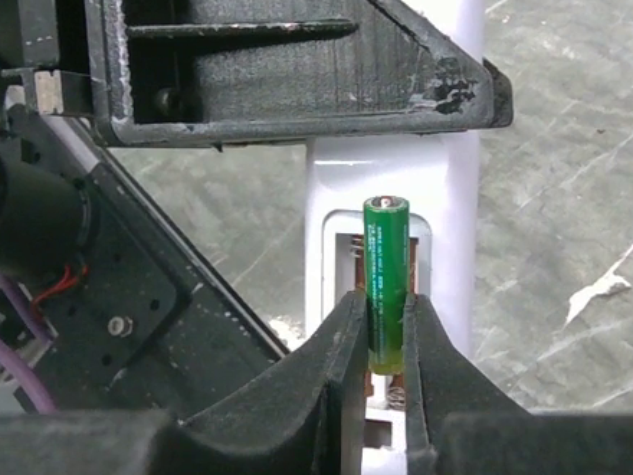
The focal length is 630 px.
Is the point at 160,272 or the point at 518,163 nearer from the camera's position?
the point at 518,163

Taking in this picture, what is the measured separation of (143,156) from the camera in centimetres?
39.8

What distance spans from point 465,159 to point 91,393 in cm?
28.7

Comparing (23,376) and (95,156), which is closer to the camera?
(23,376)

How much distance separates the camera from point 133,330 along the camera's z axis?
1.176 ft

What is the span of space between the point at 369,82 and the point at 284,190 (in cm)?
21.4

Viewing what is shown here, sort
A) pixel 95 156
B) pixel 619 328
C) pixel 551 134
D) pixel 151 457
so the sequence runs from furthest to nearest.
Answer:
1. pixel 95 156
2. pixel 551 134
3. pixel 619 328
4. pixel 151 457

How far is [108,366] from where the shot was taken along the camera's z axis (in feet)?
1.187

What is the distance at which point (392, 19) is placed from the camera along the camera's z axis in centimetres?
13.5

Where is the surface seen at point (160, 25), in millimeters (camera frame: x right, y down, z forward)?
(-34, -47, 144)

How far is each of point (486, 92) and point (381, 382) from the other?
3.03 inches

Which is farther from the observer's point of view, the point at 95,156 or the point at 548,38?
the point at 95,156

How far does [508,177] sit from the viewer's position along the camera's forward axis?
0.296m

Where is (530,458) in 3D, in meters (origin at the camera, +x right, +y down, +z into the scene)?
(0.011, 0.011, 0.031)

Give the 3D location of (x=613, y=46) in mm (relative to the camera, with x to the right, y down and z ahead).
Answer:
(146, -94, 288)

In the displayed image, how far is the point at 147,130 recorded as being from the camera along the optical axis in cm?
14.4

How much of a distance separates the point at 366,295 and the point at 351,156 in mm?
36

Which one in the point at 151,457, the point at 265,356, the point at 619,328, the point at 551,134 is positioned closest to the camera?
the point at 151,457

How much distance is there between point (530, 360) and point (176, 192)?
0.223 m

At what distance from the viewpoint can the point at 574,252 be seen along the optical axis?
274 millimetres

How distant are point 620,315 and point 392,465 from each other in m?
0.153

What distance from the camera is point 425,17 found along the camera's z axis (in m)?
0.134

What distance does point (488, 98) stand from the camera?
130 mm
